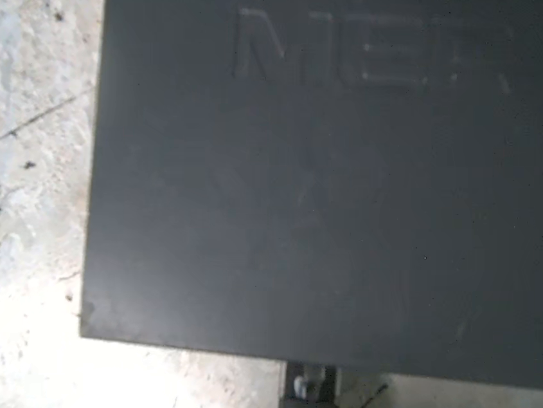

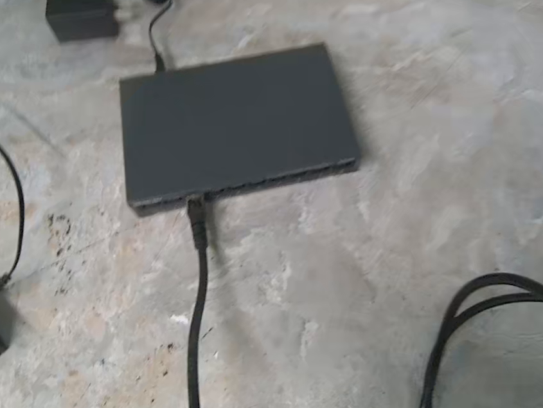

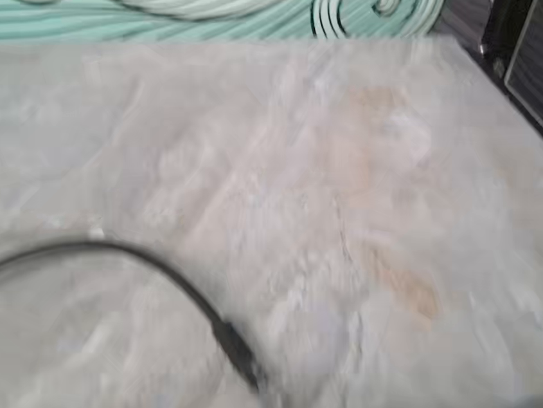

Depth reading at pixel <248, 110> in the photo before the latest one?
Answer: The distance between the lens and pixel <248, 110> in the photo before the latest one is 12.6 inches.
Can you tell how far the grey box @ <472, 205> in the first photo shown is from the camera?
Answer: The camera is separated from the grey box @ <472, 205> in the first photo shown by 2.9 inches.
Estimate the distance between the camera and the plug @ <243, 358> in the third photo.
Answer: The image puts the plug @ <243, 358> in the third photo at a depth of 7.7 inches.
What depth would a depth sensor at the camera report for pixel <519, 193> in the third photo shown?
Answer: Pixel <519, 193> in the third photo shown appears at a camera distance of 10.9 inches.
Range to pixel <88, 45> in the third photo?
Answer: Relative to the camera, pixel <88, 45> in the third photo sits at a depth of 17.2 inches.
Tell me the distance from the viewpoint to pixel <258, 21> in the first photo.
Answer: By my estimate, pixel <258, 21> in the first photo is 3.2 inches from the camera.
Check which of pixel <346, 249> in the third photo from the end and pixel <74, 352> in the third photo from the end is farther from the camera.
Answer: Between pixel <346, 249> in the third photo from the end and pixel <74, 352> in the third photo from the end, the one lying at greater depth is pixel <74, 352> in the third photo from the end.
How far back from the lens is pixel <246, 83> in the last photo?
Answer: The estimated depth of pixel <246, 83> in the last photo from the camera is 15.1 inches.
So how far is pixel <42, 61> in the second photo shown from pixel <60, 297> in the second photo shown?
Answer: From pixel <42, 61> in the second photo shown to pixel <60, 297> in the second photo shown it is 7.9 inches.
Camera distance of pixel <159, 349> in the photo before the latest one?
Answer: From the lens, pixel <159, 349> in the photo before the latest one is about 10.6 inches away.
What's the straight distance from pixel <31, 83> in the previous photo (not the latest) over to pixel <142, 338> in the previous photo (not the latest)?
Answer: The segment joining pixel <31, 83> in the previous photo (not the latest) and pixel <142, 338> in the previous photo (not the latest) has a length of 9.0 inches.
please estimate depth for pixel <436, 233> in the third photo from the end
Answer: The depth at pixel <436, 233> in the third photo from the end is 3.0 inches.
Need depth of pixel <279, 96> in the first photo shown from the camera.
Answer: Relative to the camera, pixel <279, 96> in the first photo shown sits at a depth of 3.1 inches.
